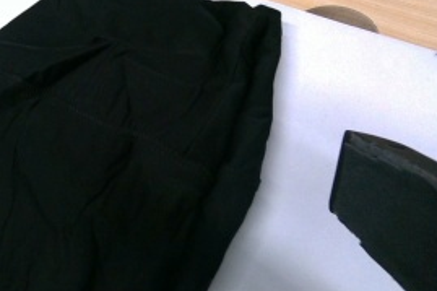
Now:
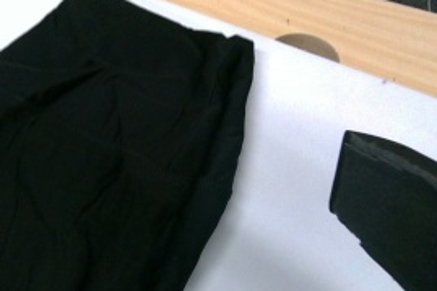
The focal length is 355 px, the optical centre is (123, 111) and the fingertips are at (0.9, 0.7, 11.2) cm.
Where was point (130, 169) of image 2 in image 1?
[141, 156]
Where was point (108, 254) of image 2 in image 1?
[116, 253]
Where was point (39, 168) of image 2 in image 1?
[39, 155]
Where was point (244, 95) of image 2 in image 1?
[271, 72]
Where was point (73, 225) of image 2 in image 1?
[77, 220]
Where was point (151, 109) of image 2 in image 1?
[165, 88]
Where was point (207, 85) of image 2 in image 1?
[228, 60]
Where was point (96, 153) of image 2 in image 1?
[103, 138]
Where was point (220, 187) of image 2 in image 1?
[246, 176]
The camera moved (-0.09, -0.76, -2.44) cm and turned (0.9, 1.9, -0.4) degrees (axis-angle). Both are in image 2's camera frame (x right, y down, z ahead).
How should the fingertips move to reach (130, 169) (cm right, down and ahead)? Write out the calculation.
In image 1: (141, 156)
Lens distortion: small
Without the rotation = (141, 156) rotated by (-0.9, -1.9, 0.4) degrees = (129, 162)
Shift in y = 162 − 169 = -7 px, too small to triangulate
Depth by eye ≈ 17.8 cm
Right of the camera = (x − centre x) × depth / focal length = (130 − 123) × 17.8 / 355 = 0.4 cm
Down from the camera = (y − centre y) × depth / focal length = (169 − 111) × 17.8 / 355 = 2.9 cm
From the fingertips = (right, down, depth) − fingertips = (0.4, 2.9, 17.8) − (0.9, 0.7, 11.2) = (-0.5, 2.2, 6.6) cm
Between the fingers? no
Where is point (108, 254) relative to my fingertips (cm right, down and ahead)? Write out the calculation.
In image 1: (116, 253)
Lens distortion: small
Without the rotation = (116, 253) rotated by (-0.9, -1.9, 0.4) degrees = (103, 260)
Shift in y = 260 − 254 = 6 px, too small to triangulate
Depth by eye ≈ 16.5 cm
Right of the camera = (x − centre x) × depth / focal length = (108 − 123) × 16.5 / 355 = -0.7 cm
Down from the camera = (y − centre y) × depth / focal length = (254 − 111) × 16.5 / 355 = 6.6 cm
From the fingertips = (right, down, depth) − fingertips = (-0.7, 6.6, 16.5) − (0.9, 0.7, 11.2) = (-1.6, 5.9, 5.3) cm
Between the fingers? no
